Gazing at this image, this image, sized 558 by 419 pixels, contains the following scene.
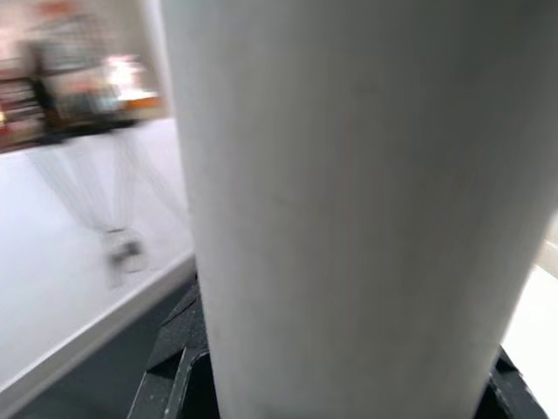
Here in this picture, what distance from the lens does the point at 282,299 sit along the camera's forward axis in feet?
0.173

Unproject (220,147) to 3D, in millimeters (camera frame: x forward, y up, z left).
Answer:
(50, 8, 8)

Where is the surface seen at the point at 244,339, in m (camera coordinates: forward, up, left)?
(0.058, -0.022, 0.006)

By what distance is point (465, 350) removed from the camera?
0.055m

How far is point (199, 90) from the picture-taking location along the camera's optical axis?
49 mm

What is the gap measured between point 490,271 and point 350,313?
0.021 m

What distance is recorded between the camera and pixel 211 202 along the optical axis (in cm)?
5.4

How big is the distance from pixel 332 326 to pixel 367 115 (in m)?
0.030

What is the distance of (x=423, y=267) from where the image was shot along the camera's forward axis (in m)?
0.048

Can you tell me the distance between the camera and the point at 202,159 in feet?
0.173

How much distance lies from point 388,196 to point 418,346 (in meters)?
0.024

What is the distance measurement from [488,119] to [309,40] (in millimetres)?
24

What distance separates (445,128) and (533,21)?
0.046ft

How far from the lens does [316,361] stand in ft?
0.181

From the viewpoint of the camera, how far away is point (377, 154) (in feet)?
0.144

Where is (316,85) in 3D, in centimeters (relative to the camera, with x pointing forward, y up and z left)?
(4.3, 1.5, -0.5)

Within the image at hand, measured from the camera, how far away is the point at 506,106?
0.042m

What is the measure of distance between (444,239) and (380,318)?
0.014m
